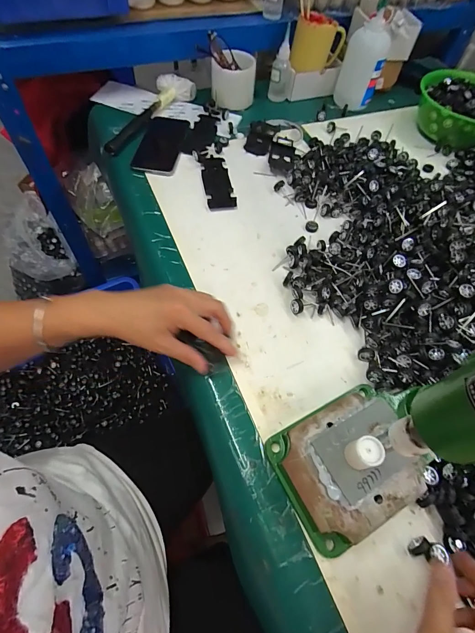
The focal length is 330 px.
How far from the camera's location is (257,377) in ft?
1.280

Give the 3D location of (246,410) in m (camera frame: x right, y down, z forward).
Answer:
(0.010, 0.107, 0.370)

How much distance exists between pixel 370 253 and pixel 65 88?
2.523 feet

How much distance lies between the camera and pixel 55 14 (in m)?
0.564

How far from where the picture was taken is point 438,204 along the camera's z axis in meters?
0.450

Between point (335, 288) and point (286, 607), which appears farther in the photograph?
point (335, 288)

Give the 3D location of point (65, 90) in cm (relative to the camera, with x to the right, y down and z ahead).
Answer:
(-39.2, -51.6, 74.1)

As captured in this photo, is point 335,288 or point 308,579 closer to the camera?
point 308,579

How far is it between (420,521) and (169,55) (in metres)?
0.844

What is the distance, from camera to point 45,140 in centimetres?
86.4

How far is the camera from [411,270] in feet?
1.393

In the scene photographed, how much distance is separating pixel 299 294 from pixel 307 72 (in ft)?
1.823

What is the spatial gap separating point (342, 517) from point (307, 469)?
4.8 centimetres

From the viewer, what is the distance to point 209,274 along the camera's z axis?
1.530 ft

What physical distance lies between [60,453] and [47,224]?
40.01 inches

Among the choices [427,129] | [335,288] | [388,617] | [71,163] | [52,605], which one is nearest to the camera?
[52,605]

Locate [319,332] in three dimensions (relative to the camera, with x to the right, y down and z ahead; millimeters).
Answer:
(109, 21, 431)

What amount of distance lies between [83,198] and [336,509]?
0.845 metres

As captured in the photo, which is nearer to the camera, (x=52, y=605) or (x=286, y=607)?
(x=52, y=605)

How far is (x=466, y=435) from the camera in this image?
168 millimetres

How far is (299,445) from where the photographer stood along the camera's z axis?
1.060 feet

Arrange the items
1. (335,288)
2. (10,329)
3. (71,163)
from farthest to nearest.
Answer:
1. (71,163)
2. (335,288)
3. (10,329)

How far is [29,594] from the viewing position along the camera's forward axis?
196 mm
